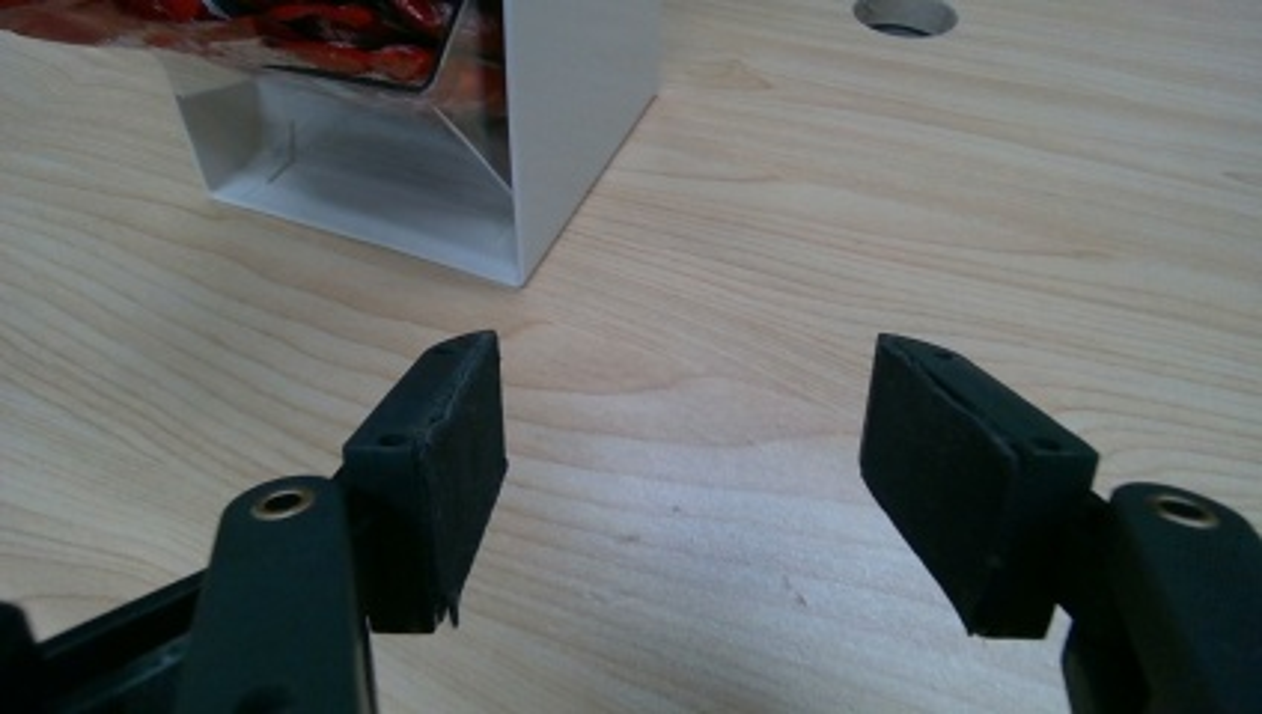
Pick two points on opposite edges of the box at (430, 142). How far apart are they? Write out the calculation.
Actual size ≈ 15.7 cm
Opposite edges: (191, 142), (620, 142)
Apparent size = 620 - 191 = 429 px
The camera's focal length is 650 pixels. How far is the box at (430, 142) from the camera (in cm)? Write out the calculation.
Distance = focal length * actual size / apparent size = 650 * 15.7 / 429 = 23.8 cm
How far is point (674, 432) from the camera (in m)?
0.179
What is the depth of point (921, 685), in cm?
13.9
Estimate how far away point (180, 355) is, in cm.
20.1
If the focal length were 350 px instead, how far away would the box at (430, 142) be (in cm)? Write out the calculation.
Distance = focal length * actual size / apparent size = 350 * 15.7 / 429 = 12.8 cm
